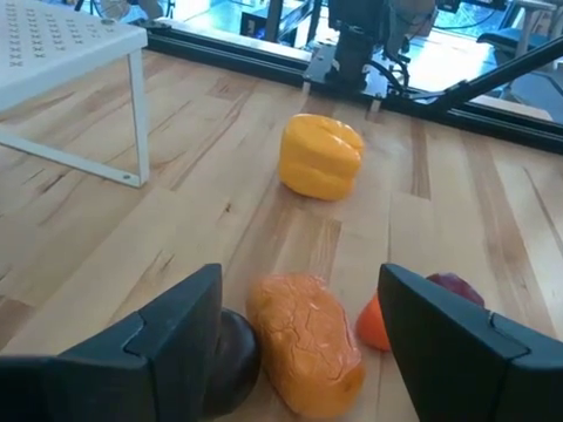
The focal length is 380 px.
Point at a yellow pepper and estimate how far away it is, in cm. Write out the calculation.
Pixel: (320, 144)
Opposite edges: (282, 147), (359, 167)
Size in pixels = √((359 - 282)² + (167 - 147)²) = 80 px
Physical size ≈ 7.4 cm
Distance = focal length × physical size / size in pixels = 380 × 7.4 / 80 = 35.1 cm
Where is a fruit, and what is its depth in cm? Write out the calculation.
Pixel: (312, 365)
Opposite edges: (262, 361), (349, 328)
Size in pixels = √((349 - 262)² + (361 - 328)²) = 93 px
Physical size ≈ 5.1 cm
Distance = focal length × physical size / size in pixels = 380 × 5.1 / 93 = 20.8 cm
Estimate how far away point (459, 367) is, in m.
0.069
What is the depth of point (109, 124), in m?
0.429
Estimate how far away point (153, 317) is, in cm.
7.1
